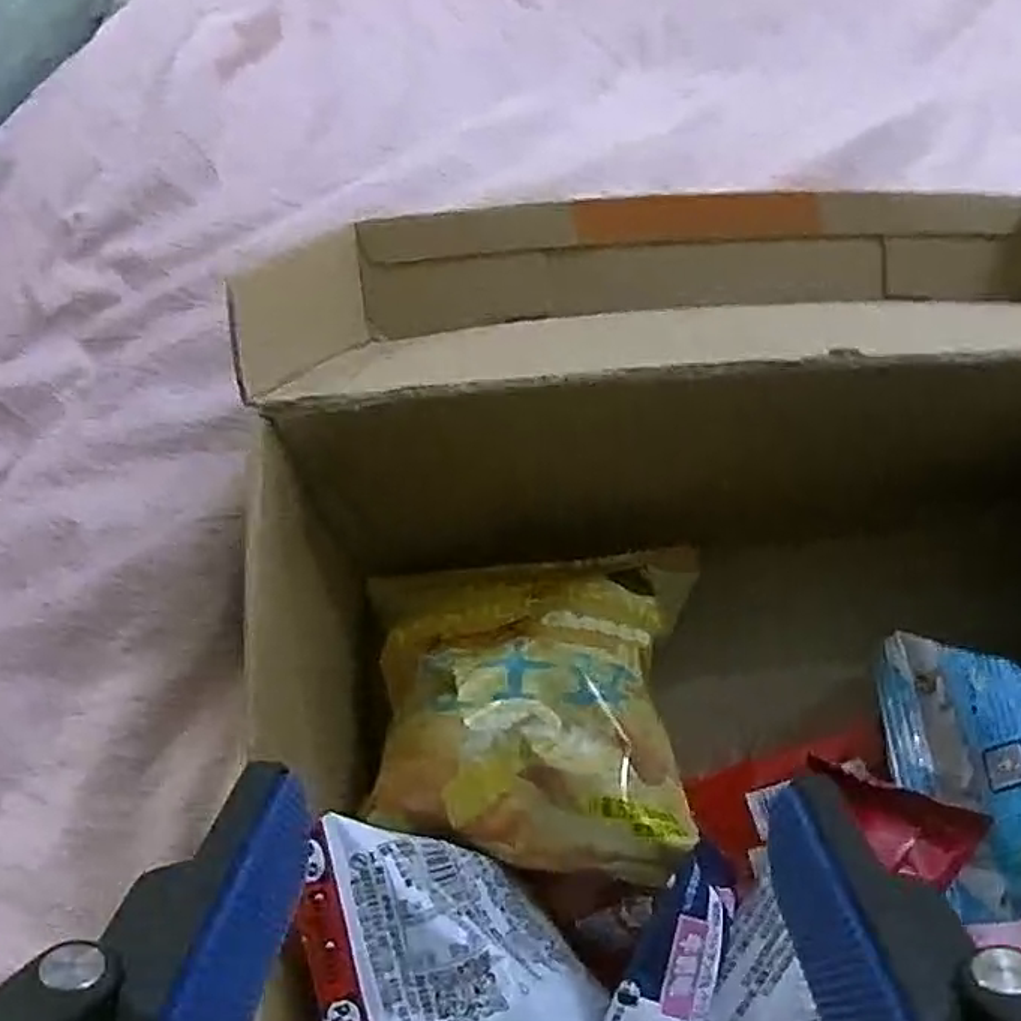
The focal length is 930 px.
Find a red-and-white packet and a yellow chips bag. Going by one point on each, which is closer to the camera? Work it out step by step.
Red-and-white packet: pixel (441, 1015), depth ~ 15.1 cm
Yellow chips bag: pixel (531, 700), depth ~ 19.9 cm
Comparison: 15.1 < 19.9
Answer: red-and-white packet
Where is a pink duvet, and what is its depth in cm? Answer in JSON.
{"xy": [531, 71], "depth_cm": 62.3}
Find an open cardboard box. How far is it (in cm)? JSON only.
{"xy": [291, 640], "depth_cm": 18.2}
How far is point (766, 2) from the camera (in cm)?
71.6
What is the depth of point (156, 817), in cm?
26.8
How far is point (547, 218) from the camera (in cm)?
33.8
